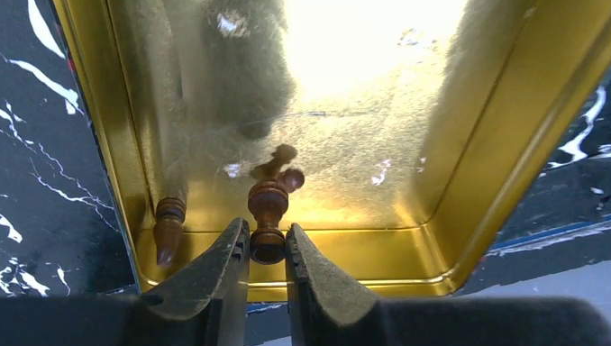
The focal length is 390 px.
The point at (x=565, y=268) is farther from the camera than the point at (x=491, y=130) by 12.2 cm.
The point at (x=127, y=104) is at a depth of 16.7 cm.
Checking the point at (x=318, y=272) against the point at (x=75, y=112), the one with less depth is the point at (x=318, y=272).
Comparing the point at (x=524, y=104) and the point at (x=38, y=204), the more distant object is the point at (x=38, y=204).
Going straight from the point at (x=524, y=104) to the point at (x=318, y=272) covers 12.7 cm.
